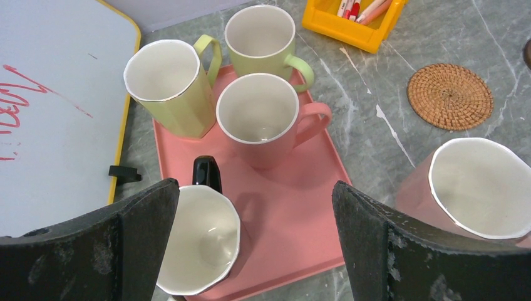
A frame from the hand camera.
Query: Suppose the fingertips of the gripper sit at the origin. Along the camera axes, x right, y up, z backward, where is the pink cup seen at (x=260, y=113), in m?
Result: 0.001, 0.064, -0.177
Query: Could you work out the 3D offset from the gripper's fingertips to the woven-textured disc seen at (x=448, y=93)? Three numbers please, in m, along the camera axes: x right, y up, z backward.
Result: 0.257, 0.097, -0.216
